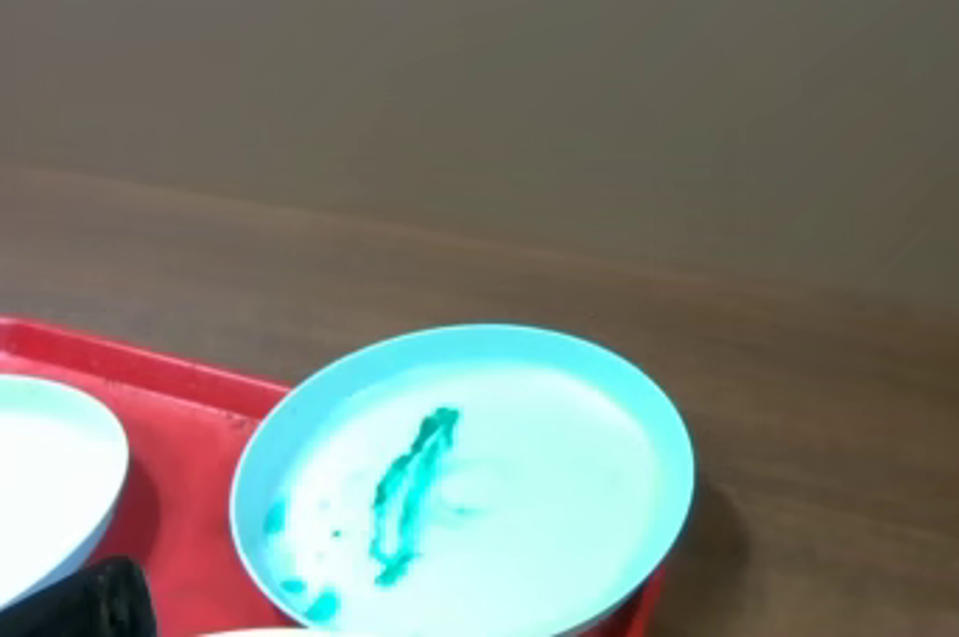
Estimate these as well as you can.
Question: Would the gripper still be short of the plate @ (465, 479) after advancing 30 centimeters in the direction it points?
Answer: No

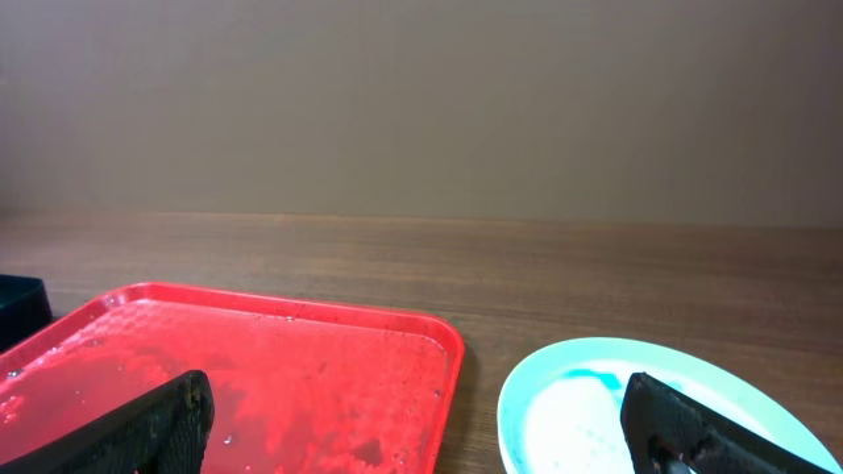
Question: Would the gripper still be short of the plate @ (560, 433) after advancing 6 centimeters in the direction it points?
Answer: Yes

